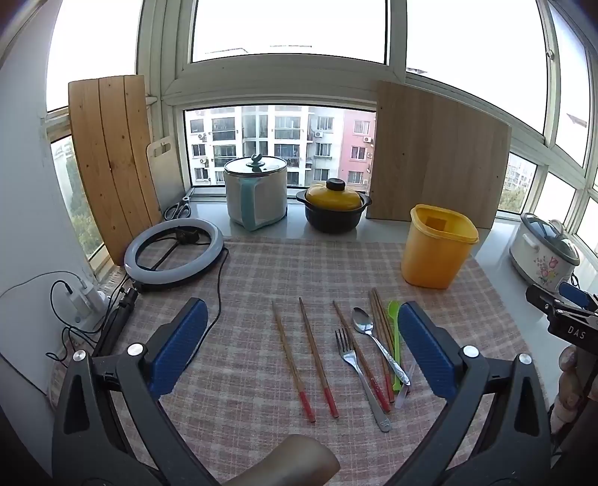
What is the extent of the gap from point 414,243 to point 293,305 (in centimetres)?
25.4

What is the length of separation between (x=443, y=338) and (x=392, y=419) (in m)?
0.257

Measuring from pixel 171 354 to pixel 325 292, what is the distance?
0.368m

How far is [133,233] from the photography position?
0.481 metres

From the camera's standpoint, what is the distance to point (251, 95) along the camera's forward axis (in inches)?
21.60

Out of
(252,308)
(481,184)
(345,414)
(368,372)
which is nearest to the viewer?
(345,414)

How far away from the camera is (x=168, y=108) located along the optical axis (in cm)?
55.3

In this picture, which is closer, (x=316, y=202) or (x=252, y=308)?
(x=252, y=308)

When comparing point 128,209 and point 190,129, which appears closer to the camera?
point 128,209

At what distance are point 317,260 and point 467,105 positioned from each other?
670 mm

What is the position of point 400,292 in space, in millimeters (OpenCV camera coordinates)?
(198, 113, 419)

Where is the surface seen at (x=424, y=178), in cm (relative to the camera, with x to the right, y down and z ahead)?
(37.3, -17.4, 60.6)

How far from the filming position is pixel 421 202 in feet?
2.105

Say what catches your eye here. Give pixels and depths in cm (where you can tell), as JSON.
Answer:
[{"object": "metal fork", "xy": [351, 359], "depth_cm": 30.2}, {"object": "checked cloth", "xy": [243, 284], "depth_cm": 42.6}, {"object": "metal spoon", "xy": [374, 340], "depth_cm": 33.0}, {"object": "white pot", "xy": [258, 193], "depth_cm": 53.0}, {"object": "yellow-lidded black pot", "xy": [333, 204], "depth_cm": 55.0}, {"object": "green plastic spoon", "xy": [394, 318]}]

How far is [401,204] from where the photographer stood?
0.648 metres

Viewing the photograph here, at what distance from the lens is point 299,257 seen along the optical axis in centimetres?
50.4

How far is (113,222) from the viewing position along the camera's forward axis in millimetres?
402

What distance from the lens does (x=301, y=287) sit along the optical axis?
43.0cm
